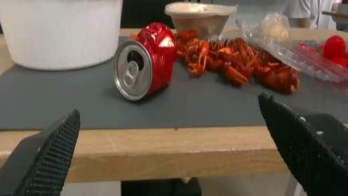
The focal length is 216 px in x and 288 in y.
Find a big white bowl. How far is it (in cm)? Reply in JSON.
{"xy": [57, 22], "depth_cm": 30.3}
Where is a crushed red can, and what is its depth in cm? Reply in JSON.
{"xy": [145, 60], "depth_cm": 24.2}
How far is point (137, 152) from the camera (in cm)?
18.6
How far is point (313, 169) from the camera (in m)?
0.079
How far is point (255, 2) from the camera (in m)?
2.782
